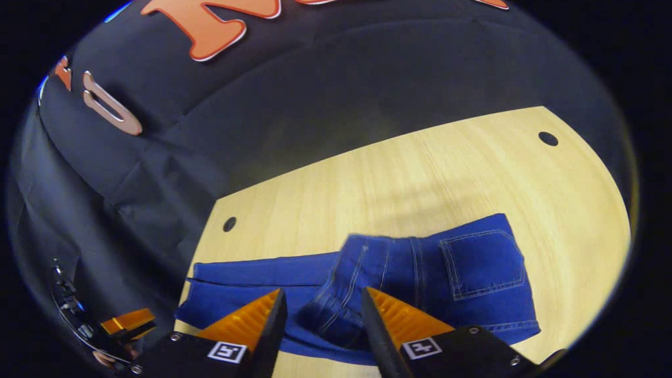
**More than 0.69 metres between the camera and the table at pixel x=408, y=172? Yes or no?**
No

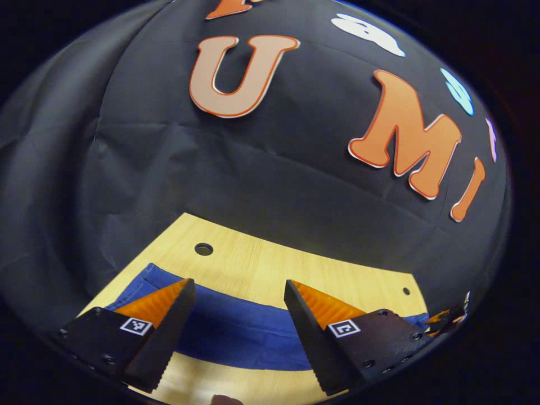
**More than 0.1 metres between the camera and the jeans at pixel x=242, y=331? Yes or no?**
Yes

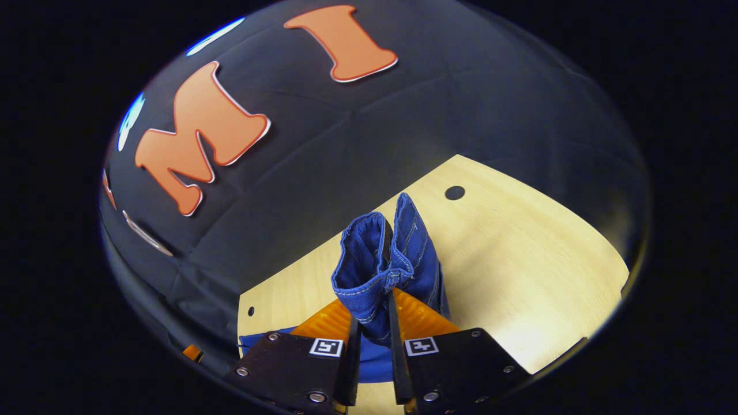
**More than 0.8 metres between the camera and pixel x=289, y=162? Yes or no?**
No

